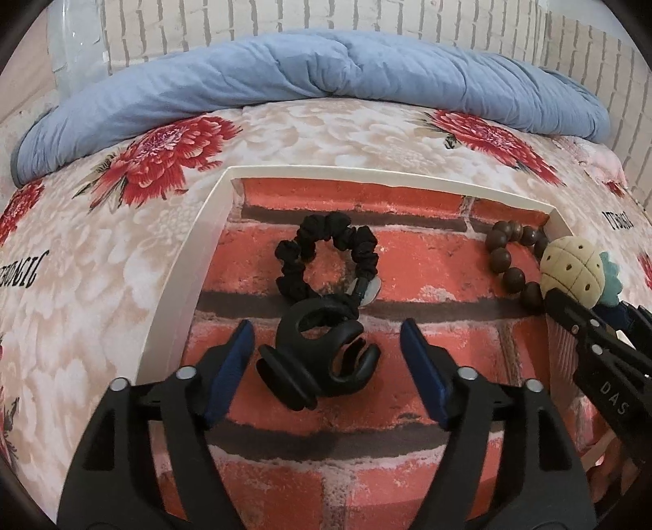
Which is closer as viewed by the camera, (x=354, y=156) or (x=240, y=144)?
(x=354, y=156)

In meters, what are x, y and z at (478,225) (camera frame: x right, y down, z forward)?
(0.138, -0.031, 0.197)

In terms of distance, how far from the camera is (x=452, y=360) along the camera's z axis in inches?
3.15

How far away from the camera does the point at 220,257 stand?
16.6cm

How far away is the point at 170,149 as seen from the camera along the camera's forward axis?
281 millimetres

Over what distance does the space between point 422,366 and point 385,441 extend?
51mm

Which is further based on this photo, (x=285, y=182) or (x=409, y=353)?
(x=285, y=182)

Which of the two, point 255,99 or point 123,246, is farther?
point 255,99

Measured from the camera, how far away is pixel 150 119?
338mm

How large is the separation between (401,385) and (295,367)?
0.209ft

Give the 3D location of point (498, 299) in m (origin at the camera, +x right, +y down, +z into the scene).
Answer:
(0.125, 0.028, 0.150)

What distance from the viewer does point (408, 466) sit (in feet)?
0.290

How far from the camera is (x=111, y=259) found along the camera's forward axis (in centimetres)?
16.1

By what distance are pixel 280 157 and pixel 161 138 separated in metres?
0.245

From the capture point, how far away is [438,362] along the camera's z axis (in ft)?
0.260

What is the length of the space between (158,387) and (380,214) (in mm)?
187

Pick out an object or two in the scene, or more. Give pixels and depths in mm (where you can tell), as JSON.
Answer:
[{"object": "rolled blue duvet", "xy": [326, 77], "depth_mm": 369}, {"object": "black scrunchie", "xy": [326, 256], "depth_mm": 169}, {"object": "brown bead bracelet", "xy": [509, 261]}, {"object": "white-rimmed tray", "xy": [188, 261], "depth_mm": 135}]

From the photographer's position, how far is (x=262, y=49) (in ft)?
1.077
